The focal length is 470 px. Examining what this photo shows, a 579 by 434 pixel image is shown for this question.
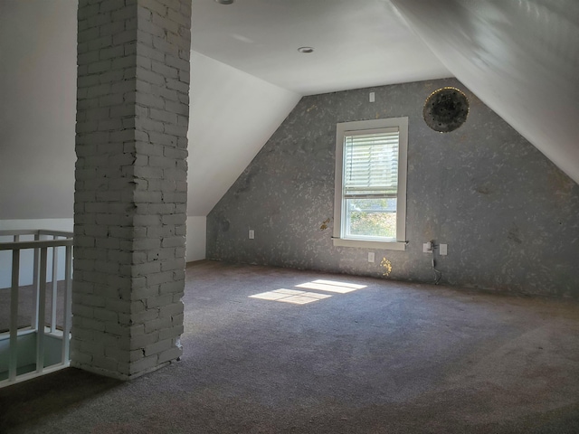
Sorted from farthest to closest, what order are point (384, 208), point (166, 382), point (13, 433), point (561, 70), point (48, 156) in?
point (384, 208)
point (48, 156)
point (166, 382)
point (13, 433)
point (561, 70)

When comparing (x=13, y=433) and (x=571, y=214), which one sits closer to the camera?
(x=13, y=433)

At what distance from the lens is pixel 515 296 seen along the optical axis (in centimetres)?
452

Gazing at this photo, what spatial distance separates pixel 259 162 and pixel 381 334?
3.60 meters

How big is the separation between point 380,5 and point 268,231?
11.6ft

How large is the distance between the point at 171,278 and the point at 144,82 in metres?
1.02

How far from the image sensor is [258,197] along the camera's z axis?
628cm

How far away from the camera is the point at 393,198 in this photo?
210 inches

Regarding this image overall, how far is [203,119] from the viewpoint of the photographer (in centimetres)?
499

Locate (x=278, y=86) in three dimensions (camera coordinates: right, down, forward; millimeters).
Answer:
(-131, -1510, 5406)

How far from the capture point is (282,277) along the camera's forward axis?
17.7 feet

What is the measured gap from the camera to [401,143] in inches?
206

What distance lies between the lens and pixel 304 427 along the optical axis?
1.89 metres

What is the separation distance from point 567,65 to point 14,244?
7.91ft

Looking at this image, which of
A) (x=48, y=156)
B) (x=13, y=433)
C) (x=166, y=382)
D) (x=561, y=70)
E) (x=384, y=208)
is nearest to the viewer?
(x=561, y=70)

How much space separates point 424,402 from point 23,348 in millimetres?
2787

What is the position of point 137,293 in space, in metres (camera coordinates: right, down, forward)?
(-0.76, 0.38, 2.34)

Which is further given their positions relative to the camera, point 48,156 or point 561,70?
point 48,156

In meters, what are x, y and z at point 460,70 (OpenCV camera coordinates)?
(1.34, -1.15, 3.68)

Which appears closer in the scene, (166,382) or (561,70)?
(561,70)

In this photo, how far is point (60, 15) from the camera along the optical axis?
120 inches

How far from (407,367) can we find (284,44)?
2784mm

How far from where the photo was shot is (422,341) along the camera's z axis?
3059 millimetres
